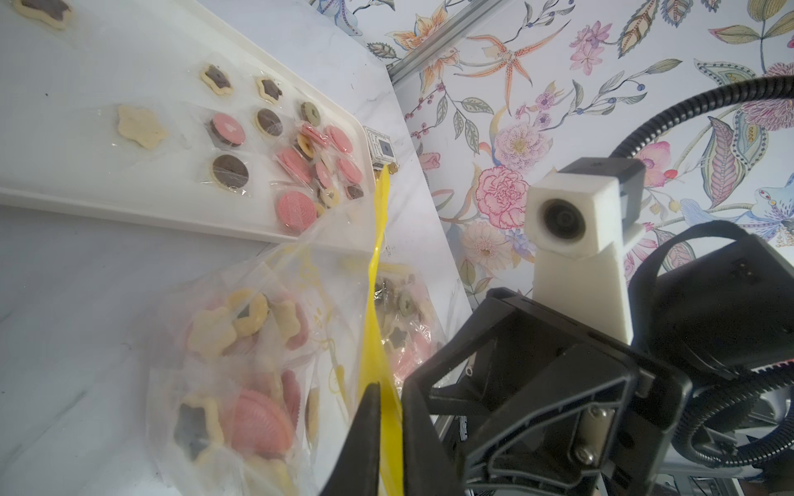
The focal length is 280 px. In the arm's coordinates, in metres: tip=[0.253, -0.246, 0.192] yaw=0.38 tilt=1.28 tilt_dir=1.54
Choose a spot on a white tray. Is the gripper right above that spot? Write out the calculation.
White tray: pixel (133, 48)
Where the gripper would land: (393, 399)
Offset right in the image ≈ -0.132 m
Offset up in the image ≈ 0.241 m
Image right, in the arm's axes = (cos(yaw), sin(yaw)) = (cos(0.38), sin(0.38)) = (0.929, 0.371)
Image up, in the arm's axes = (-sin(yaw), cos(yaw)) = (-0.371, 0.929)
Move = offset right × image right + offset up × image up = -0.132 × (0.929, 0.371) + 0.241 × (-0.371, 0.929) = (-0.212, 0.175) m
New position = tip + move = (0.253, -0.246) + (-0.212, 0.175) = (0.041, -0.071) m
Distance to move = √((-0.212)² + 0.175²) = 0.275 m
Lined up (within 0.02 m)? 0.275 ≥ 0.02, so no
